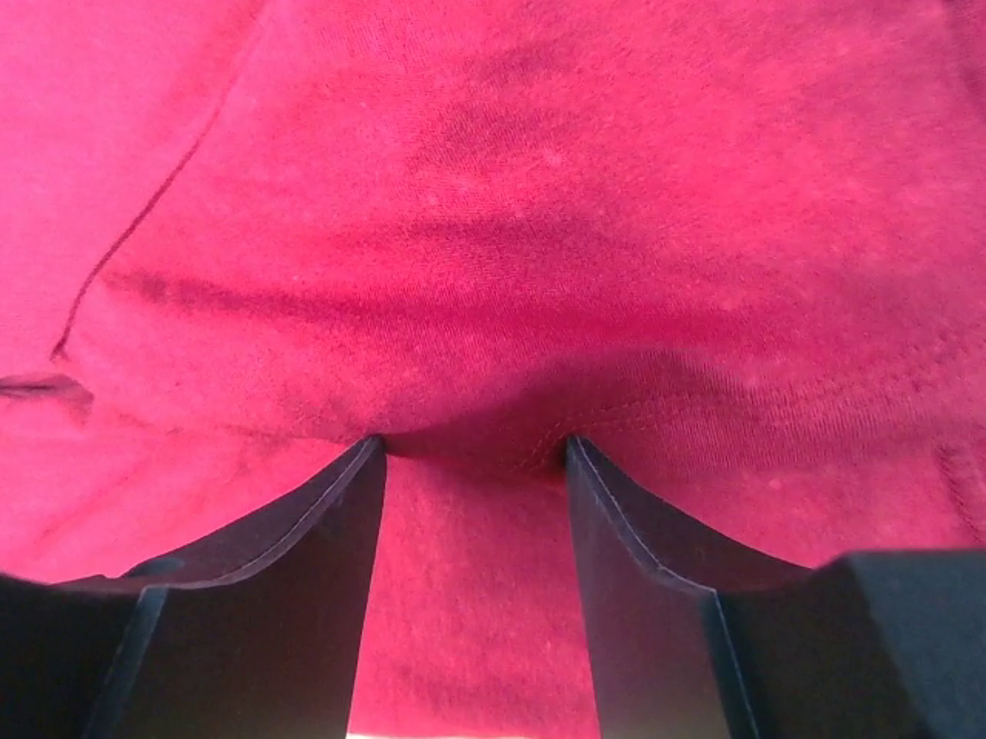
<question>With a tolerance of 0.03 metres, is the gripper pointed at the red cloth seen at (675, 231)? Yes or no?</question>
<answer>No</answer>
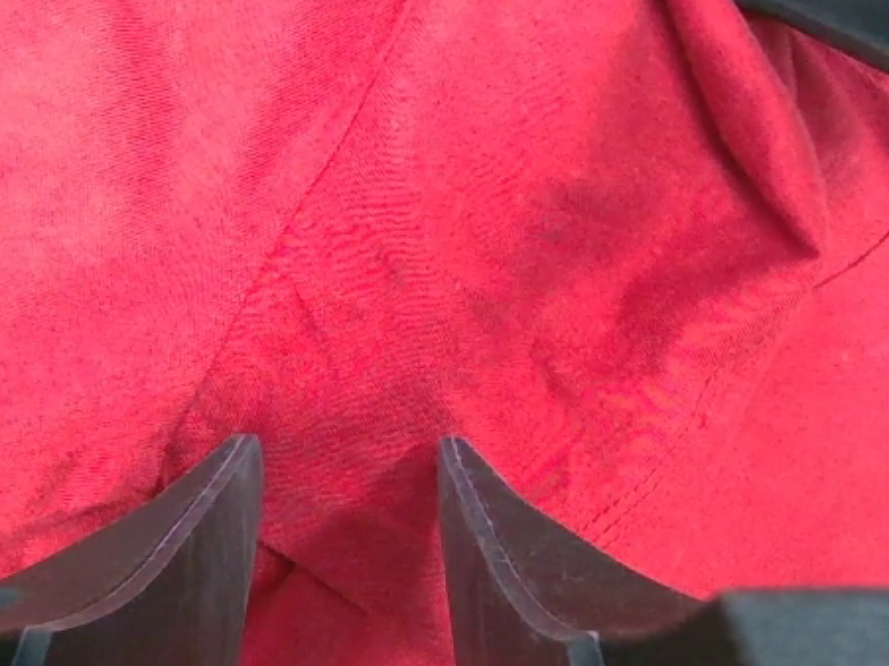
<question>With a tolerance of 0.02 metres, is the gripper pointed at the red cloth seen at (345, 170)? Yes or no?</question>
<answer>No</answer>
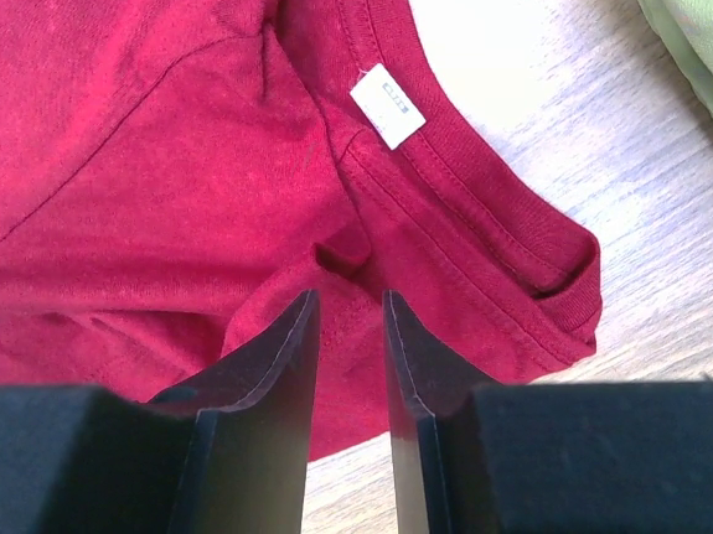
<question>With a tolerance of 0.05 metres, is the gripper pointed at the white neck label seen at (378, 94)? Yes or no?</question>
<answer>Yes</answer>
